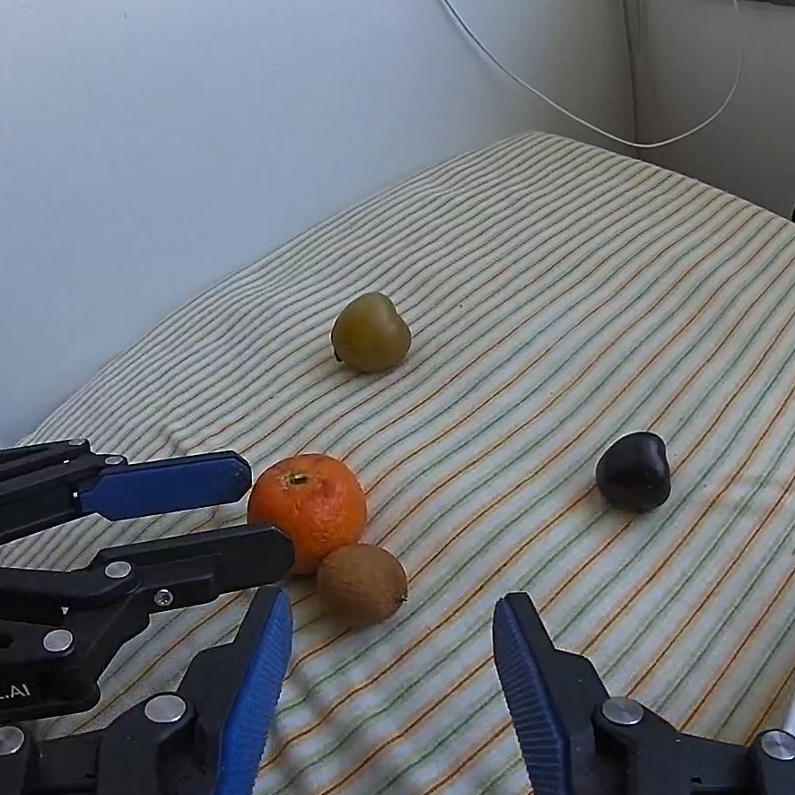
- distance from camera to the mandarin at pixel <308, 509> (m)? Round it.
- It's roughly 0.16m from the lens.
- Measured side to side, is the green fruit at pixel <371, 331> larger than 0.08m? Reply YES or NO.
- NO
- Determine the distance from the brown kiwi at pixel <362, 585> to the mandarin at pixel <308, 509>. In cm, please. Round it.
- ~3cm
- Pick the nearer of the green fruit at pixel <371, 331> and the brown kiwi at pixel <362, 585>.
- Looks like the brown kiwi.
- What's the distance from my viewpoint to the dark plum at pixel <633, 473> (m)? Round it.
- Depth: 0.16m.
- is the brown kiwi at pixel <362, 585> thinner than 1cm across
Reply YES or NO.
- NO
